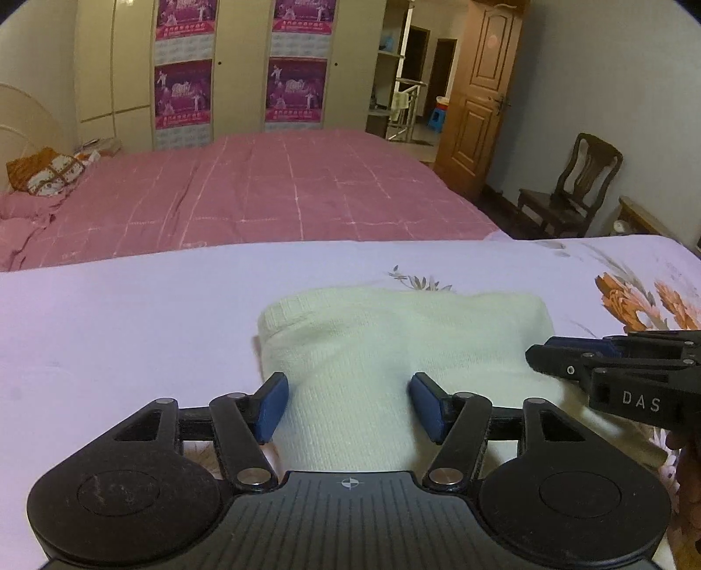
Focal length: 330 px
> Would you say the pink checked cover at (272, 193) or the surface at (383, 77) is farther from the camera?
the surface at (383, 77)
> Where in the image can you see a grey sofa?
I can't tell, because I don't see any grey sofa.
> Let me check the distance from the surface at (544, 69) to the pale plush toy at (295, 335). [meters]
I don't see any pale plush toy in this image.
